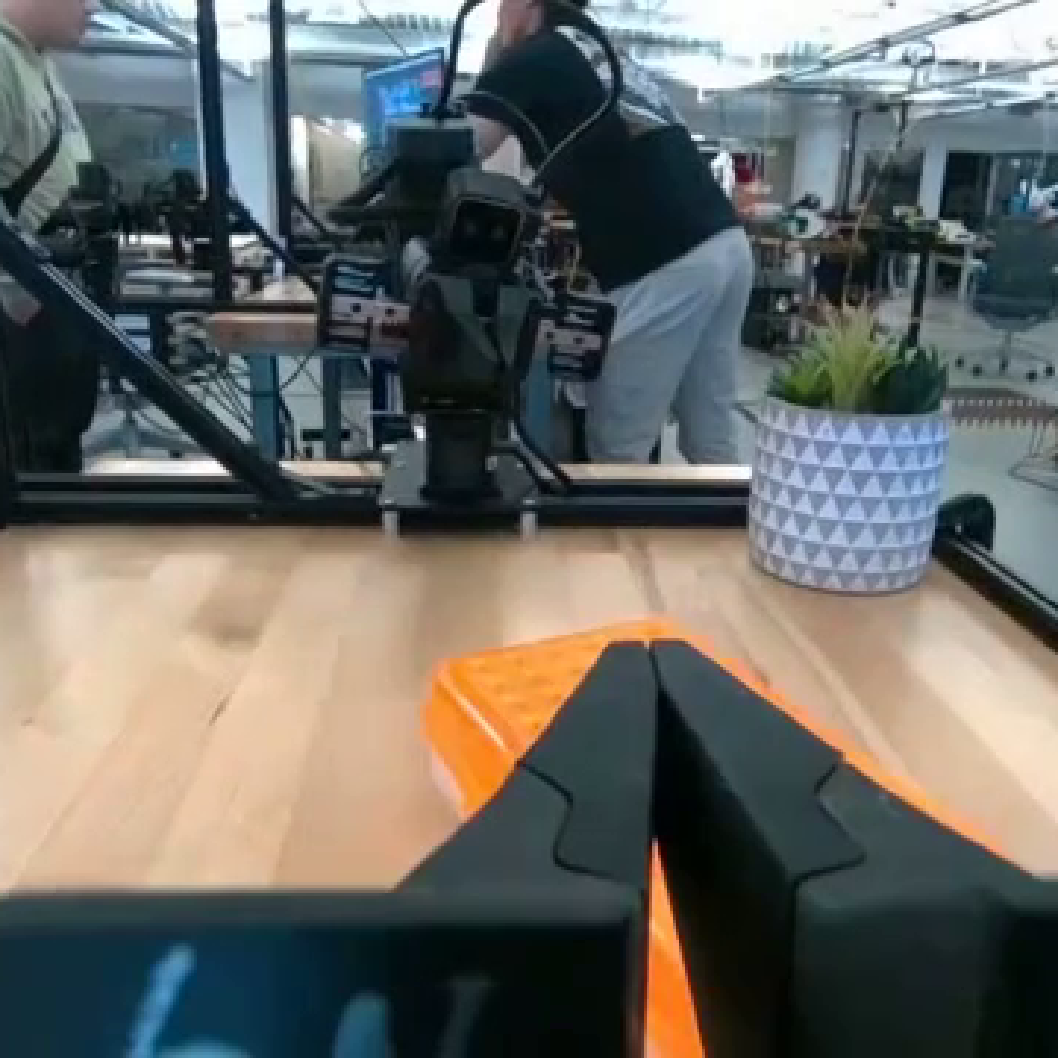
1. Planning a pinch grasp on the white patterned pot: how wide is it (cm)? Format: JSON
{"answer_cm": 12.2}
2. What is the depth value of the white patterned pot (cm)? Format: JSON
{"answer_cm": 61.3}
